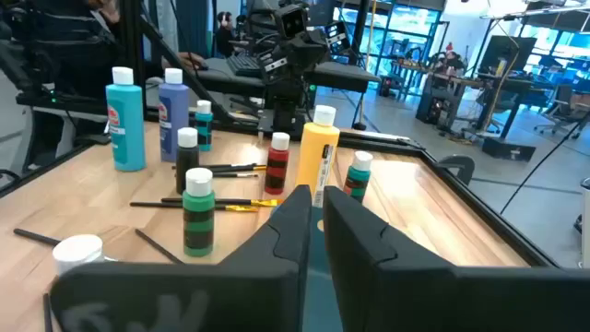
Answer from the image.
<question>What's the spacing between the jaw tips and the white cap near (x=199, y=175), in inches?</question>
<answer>~9.0 in</answer>
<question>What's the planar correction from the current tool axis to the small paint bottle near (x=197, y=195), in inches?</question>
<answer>4.3 in left, 3.1 in down</answer>
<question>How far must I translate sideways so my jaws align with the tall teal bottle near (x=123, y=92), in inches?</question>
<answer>10.0 in left</answer>
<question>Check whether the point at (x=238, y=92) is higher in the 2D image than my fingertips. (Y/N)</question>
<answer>Y</answer>
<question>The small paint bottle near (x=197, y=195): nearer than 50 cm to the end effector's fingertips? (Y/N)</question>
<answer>Y</answer>
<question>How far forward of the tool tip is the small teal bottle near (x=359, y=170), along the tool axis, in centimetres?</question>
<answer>~31.1 cm</answer>
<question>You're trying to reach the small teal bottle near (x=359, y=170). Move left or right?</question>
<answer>Right</answer>
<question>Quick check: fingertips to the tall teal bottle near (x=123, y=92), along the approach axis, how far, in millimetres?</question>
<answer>~343 mm</answer>
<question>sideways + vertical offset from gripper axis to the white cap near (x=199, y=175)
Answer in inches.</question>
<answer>4.2 in left, 2.4 in down</answer>
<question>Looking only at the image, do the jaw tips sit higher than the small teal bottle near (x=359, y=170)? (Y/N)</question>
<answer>N</answer>
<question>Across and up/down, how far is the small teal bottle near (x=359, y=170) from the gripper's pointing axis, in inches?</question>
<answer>3.4 in right, 4.0 in down</answer>
